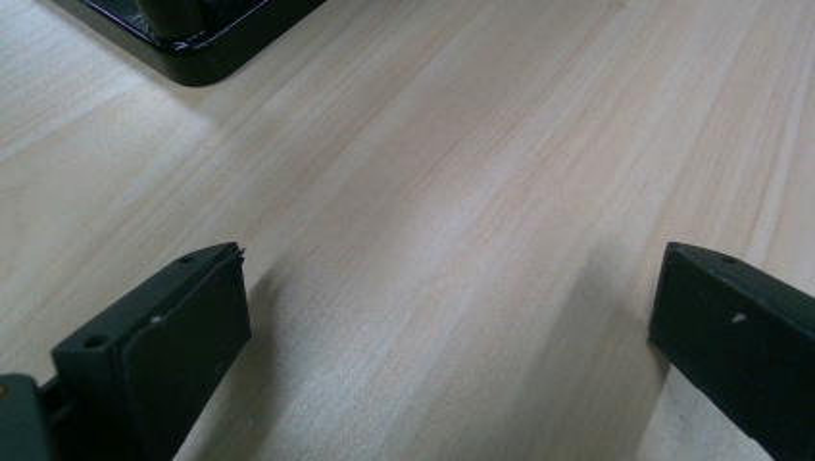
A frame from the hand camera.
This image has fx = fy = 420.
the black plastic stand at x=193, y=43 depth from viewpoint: 12.1 centimeters
